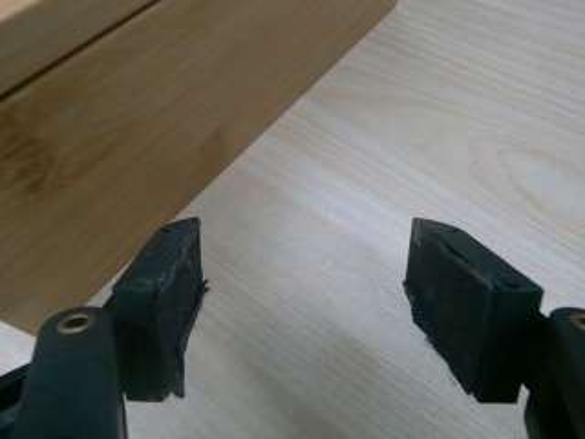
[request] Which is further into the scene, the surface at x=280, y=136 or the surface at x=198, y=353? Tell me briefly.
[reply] The surface at x=280, y=136 is further.
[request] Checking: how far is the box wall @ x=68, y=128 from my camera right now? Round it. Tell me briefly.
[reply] The depth is 9 centimeters.
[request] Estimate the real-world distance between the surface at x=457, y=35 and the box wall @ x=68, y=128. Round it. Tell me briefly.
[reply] I'd say 20 centimeters.
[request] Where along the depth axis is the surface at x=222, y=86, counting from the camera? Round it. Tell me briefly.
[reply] Maybe 13 centimeters.
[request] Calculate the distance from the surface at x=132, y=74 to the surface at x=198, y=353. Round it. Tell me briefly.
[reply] Straight line: 8 centimeters.
